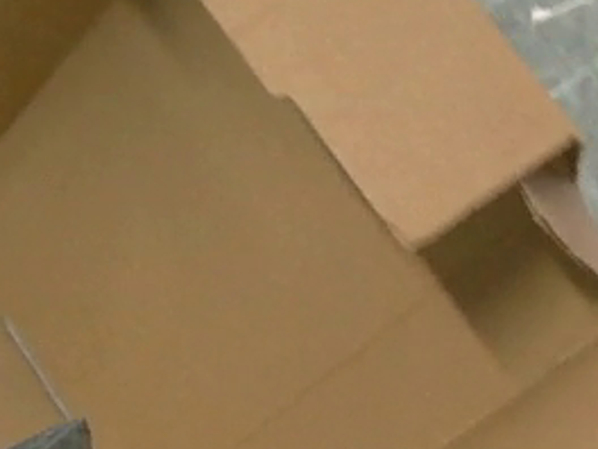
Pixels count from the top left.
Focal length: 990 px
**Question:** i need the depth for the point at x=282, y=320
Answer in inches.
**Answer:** 15.5 in

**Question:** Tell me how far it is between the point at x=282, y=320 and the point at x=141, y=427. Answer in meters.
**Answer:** 0.091 m

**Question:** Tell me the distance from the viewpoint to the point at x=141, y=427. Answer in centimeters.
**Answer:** 43.7 cm

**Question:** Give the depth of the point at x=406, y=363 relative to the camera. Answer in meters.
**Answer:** 0.364 m

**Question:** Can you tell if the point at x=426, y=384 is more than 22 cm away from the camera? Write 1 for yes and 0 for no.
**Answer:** 1

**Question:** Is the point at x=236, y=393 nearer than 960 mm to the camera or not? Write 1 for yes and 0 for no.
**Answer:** 1

